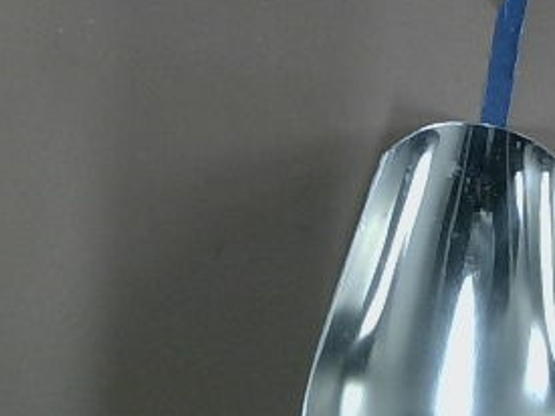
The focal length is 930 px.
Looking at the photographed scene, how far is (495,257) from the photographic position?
0.316 m

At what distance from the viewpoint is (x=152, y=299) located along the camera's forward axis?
363 mm

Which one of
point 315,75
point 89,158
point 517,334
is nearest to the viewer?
point 517,334

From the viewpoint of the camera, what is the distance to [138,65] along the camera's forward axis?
35.0 centimetres

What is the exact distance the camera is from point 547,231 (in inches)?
12.35

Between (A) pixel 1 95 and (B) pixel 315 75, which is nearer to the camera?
(B) pixel 315 75

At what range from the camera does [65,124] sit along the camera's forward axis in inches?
14.13

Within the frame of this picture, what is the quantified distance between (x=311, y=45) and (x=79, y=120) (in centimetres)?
9.1

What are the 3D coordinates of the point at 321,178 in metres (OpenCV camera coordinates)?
(0.016, -0.011, 0.343)

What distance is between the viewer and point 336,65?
1.099 ft

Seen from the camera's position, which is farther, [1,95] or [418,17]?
[1,95]

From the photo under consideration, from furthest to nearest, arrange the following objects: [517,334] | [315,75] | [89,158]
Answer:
[89,158] > [315,75] > [517,334]

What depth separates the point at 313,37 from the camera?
33.5 cm

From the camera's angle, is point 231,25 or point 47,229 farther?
point 47,229

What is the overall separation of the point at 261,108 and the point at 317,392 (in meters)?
0.102

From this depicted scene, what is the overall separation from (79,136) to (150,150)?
0.088 ft

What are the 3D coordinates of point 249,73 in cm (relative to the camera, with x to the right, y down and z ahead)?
(-1.0, -4.9, 34.2)

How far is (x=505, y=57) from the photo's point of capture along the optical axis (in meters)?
0.322

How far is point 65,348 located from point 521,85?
196 mm

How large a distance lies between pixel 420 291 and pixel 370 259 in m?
0.021

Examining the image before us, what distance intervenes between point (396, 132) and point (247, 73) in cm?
5.8

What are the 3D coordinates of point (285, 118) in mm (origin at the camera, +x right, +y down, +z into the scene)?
(3, -33, 342)

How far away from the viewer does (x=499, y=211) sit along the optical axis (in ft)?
1.034
